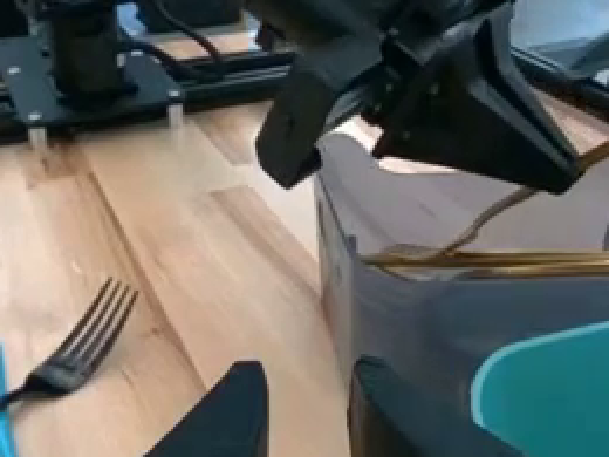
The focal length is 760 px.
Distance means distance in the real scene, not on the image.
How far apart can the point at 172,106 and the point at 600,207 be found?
1.058 feet

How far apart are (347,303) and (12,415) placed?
0.156 meters

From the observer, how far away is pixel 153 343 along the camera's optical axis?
372 millimetres

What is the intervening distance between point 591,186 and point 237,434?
380mm

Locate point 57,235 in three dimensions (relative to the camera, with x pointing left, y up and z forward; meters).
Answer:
(0.152, -0.004, 0.456)

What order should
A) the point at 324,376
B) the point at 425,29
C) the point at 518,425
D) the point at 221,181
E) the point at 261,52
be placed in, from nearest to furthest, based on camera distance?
the point at 518,425
the point at 425,29
the point at 324,376
the point at 221,181
the point at 261,52

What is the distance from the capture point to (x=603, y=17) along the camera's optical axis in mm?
2275

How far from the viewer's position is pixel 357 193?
0.408 meters

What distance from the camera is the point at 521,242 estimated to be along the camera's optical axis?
0.435m

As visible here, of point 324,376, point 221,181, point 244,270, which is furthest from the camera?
point 221,181

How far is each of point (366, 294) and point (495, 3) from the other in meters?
0.154

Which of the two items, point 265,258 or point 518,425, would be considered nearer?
point 518,425

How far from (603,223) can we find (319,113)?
0.231m

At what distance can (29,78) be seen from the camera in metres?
0.610

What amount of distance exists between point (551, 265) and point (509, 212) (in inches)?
4.12

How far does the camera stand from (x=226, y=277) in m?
0.422

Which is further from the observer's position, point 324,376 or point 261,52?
point 261,52

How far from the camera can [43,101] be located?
570 millimetres

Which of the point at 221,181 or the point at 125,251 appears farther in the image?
the point at 221,181

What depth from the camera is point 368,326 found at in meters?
0.300

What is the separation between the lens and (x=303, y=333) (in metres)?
0.381

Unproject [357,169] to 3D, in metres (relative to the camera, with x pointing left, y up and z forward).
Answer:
(-0.026, 0.030, 0.401)

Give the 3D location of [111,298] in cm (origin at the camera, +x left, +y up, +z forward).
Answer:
(10.4, -3.8, 40.0)
